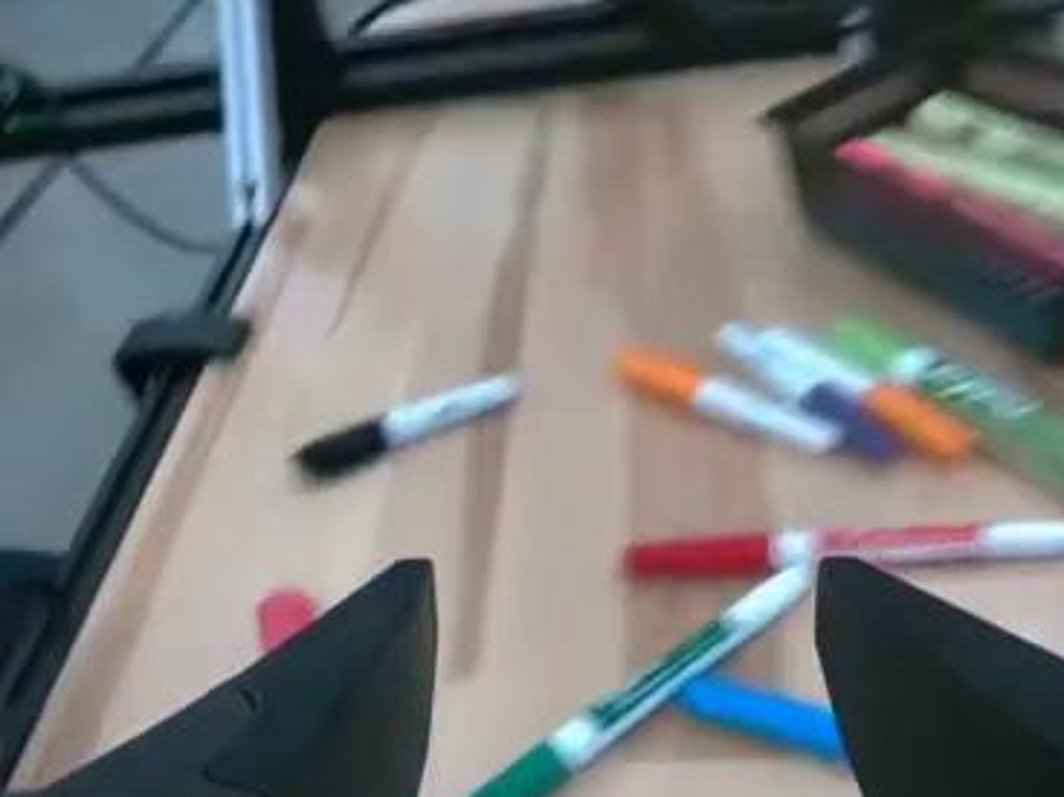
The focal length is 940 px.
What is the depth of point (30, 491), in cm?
164.4
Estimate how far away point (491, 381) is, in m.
0.371
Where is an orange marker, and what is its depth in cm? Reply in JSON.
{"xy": [943, 439], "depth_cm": 30.0}
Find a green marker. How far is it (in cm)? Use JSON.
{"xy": [1059, 450], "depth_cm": 28.2}
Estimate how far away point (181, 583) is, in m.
0.323
